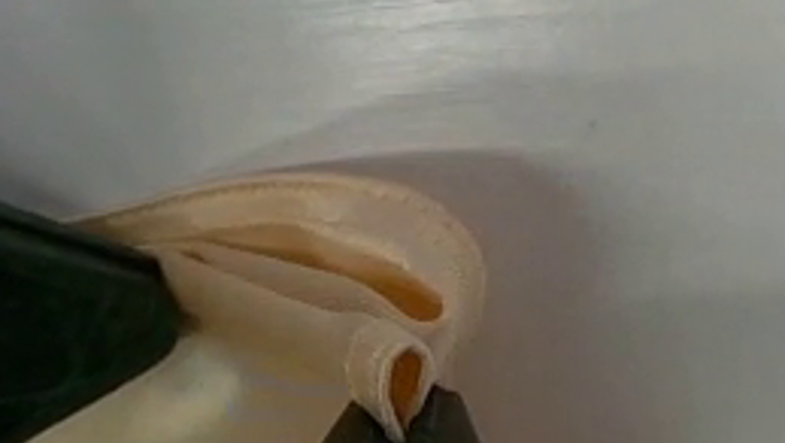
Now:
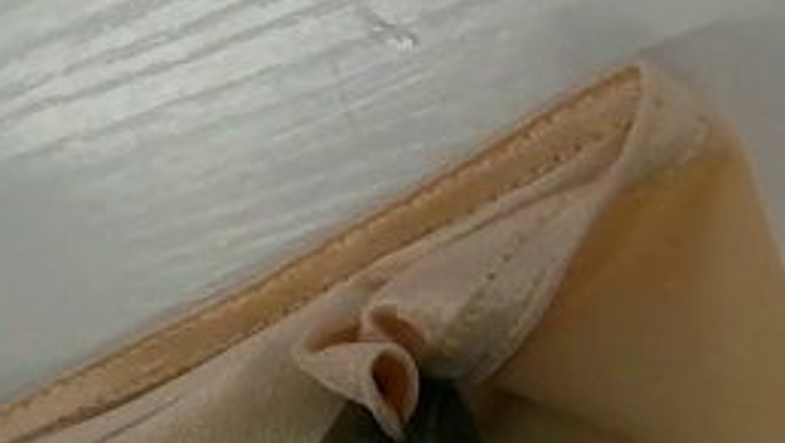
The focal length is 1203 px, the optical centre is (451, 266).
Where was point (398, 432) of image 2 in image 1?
on the gripper
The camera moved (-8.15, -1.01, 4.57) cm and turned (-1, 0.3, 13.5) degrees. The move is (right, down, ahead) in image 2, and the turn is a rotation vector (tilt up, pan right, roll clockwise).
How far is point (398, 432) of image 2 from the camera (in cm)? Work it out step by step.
Same point in image 1: it moves with the camera, so can't triangulate
Depth by eye ≈ 13.0 cm
